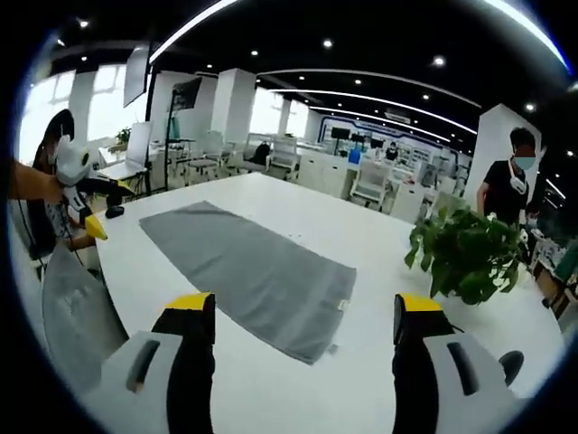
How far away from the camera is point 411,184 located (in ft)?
7.838

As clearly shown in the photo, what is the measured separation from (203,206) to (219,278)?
0.447 metres

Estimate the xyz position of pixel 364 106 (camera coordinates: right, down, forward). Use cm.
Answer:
(216.0, -347.9, 541.7)

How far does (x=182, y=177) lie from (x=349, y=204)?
3.328 metres

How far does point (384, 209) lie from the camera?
280.1cm

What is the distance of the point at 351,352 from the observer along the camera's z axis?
0.970 feet

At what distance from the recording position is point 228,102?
12.163 ft

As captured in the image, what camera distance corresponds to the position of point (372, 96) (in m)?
4.351

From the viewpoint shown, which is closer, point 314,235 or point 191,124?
point 314,235

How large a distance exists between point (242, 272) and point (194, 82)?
207.3 cm

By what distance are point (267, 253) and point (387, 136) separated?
6.387m

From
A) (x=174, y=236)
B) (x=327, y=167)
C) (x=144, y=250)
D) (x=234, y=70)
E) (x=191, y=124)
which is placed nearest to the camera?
(x=144, y=250)

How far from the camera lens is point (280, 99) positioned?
5615mm

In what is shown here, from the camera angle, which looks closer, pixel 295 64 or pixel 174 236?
pixel 174 236

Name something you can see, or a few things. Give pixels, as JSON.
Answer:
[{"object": "plant", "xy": [465, 252]}]

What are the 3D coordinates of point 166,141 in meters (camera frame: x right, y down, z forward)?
(-1.445, -0.758, 1.617)

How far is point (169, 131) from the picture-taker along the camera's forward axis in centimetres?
159.0

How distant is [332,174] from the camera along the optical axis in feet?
9.263
